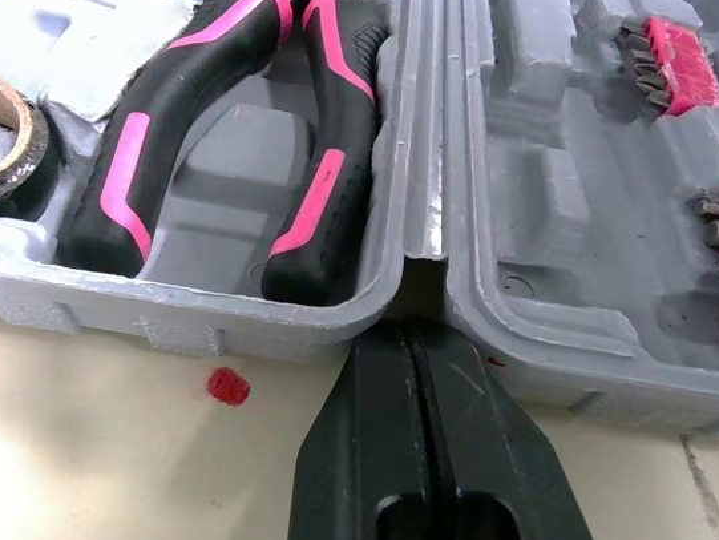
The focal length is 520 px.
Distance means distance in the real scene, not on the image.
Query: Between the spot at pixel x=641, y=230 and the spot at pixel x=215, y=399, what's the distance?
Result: 10.0 centimeters.
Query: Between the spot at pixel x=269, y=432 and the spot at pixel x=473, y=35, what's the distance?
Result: 10.5 centimeters.
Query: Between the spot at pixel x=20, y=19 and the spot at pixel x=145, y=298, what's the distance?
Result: 10.6 centimeters.
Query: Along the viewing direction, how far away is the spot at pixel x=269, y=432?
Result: 8.8 centimeters.
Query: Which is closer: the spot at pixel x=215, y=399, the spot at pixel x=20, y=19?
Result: The spot at pixel x=215, y=399.
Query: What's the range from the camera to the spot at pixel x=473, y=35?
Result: 13.0 centimeters.
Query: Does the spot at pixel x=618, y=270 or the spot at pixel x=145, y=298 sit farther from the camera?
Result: The spot at pixel x=618, y=270.
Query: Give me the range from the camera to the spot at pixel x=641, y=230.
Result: 12.0 centimeters.
